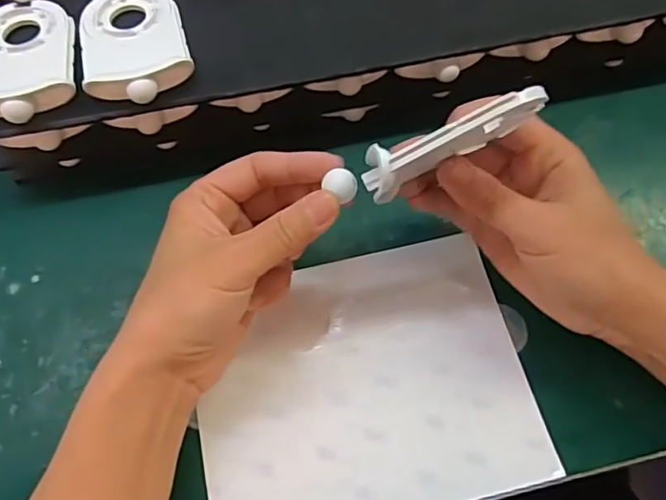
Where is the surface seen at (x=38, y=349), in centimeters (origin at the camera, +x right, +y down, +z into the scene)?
(-16.4, 5.5, 32.4)

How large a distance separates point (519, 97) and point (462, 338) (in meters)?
0.147

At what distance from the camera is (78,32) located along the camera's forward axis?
326 mm

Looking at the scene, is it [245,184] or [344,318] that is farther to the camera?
[344,318]

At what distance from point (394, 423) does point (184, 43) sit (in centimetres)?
23.7

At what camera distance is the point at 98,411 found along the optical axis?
0.820 feet

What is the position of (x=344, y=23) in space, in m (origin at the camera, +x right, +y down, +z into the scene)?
(0.007, -0.137, 0.342)

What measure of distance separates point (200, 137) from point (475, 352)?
209 mm

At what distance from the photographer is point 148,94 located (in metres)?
0.306

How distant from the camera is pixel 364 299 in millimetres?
334

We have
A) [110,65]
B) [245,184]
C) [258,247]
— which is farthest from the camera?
[110,65]

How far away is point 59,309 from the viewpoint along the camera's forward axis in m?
0.334

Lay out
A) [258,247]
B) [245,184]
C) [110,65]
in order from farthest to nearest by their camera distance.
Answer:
[110,65]
[245,184]
[258,247]

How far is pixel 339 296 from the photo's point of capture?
33.4 cm

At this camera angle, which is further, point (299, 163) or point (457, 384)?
point (457, 384)

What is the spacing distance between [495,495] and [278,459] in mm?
108

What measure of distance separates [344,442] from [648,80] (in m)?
0.315

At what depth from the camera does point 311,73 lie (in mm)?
323

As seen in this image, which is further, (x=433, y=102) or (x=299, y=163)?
(x=433, y=102)

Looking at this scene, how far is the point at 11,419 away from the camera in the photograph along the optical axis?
0.311 metres

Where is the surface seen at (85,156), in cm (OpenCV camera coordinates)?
(-15.5, -5.9, 35.5)

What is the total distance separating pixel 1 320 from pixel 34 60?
149 millimetres

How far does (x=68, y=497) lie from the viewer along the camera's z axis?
24.7 cm
